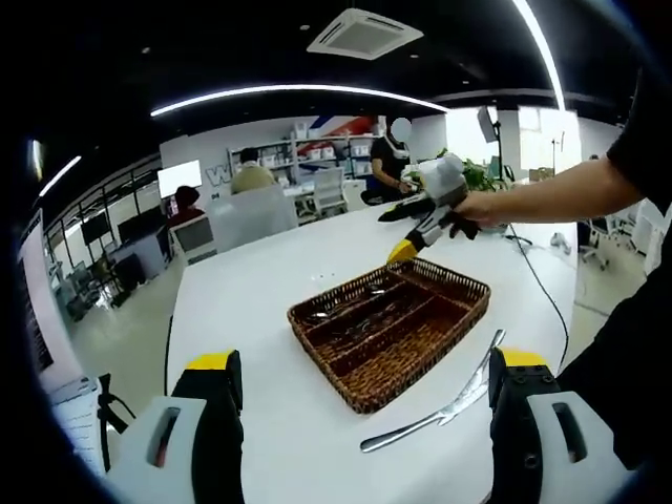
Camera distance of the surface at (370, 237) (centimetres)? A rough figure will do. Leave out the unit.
87
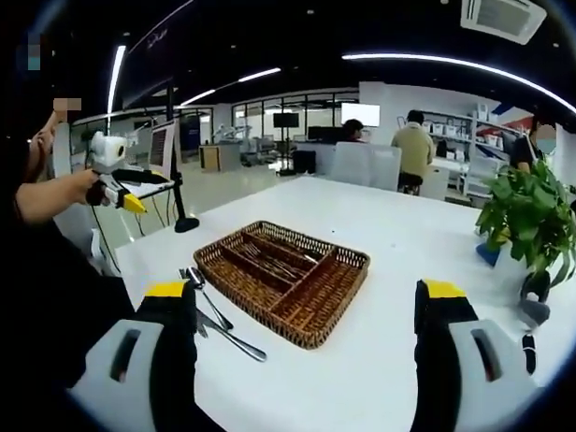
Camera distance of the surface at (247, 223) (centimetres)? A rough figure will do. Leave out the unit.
70
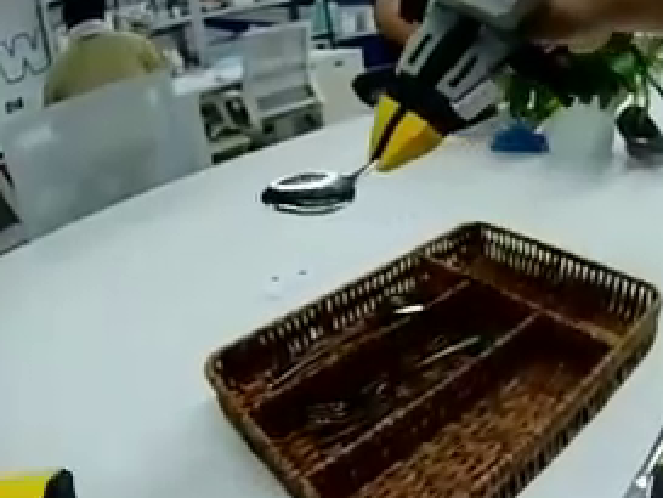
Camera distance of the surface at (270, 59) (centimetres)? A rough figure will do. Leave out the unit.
278
